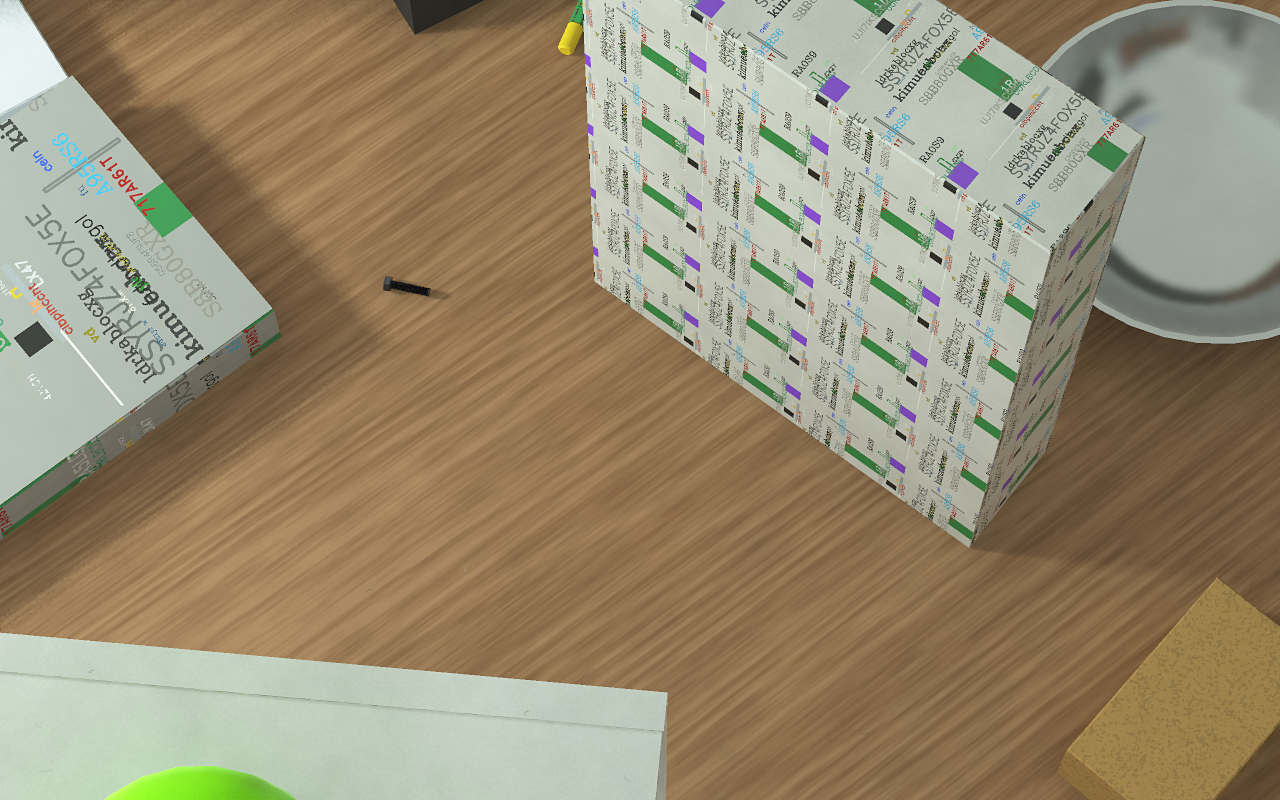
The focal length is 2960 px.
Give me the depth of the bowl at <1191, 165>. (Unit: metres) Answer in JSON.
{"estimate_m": 1.32}

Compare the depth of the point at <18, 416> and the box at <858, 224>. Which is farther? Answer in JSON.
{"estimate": "point at <18, 416>"}

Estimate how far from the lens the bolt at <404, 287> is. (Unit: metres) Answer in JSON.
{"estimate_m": 1.29}

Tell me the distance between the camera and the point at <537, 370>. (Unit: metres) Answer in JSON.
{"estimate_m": 1.28}

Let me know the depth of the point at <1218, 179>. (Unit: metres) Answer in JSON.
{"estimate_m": 1.31}

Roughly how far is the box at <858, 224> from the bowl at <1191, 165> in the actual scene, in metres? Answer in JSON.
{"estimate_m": 0.30}

